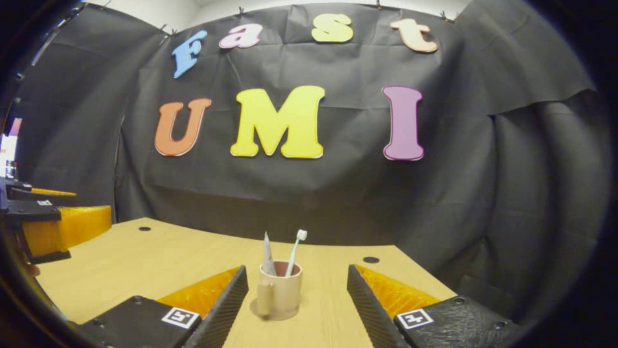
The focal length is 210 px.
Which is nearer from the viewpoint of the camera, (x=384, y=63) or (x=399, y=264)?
(x=399, y=264)

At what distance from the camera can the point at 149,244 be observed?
0.52 m

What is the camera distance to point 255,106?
2.499ft

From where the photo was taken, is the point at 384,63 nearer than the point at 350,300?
No

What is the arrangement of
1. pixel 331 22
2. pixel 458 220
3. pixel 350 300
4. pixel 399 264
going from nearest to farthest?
1. pixel 350 300
2. pixel 399 264
3. pixel 458 220
4. pixel 331 22

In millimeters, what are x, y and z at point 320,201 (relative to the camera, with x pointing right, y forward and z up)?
(40, 726, -109)

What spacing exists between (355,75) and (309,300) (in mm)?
853

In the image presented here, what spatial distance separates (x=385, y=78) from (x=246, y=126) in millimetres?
589

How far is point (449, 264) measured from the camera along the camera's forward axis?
0.64 m

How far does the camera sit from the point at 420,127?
2.172 ft

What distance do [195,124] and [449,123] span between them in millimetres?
1060

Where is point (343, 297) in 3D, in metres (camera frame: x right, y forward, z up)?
(0.081, 0.389, -0.315)

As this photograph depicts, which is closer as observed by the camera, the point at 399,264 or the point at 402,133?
the point at 399,264

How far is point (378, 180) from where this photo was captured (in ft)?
2.28

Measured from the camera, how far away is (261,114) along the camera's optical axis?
0.76 metres

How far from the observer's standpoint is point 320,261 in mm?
597

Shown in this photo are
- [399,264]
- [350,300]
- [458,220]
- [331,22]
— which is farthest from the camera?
[331,22]

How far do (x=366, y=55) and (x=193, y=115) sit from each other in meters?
0.82

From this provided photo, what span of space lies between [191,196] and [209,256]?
0.35 metres

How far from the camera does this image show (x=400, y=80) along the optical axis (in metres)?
0.69

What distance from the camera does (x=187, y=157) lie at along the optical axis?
0.79 meters

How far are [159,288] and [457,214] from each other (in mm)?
983

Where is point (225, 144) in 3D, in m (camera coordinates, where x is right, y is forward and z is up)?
(-0.333, 0.774, 0.133)
